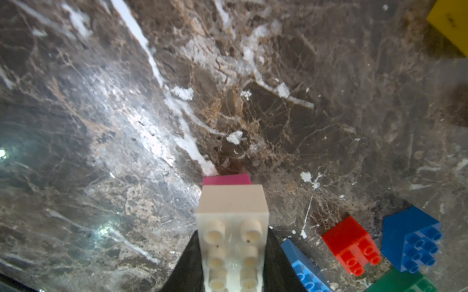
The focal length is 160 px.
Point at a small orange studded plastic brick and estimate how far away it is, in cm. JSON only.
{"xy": [350, 242], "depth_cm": 13.3}
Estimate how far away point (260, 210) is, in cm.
7.3
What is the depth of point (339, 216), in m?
0.144
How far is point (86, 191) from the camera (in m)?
0.104
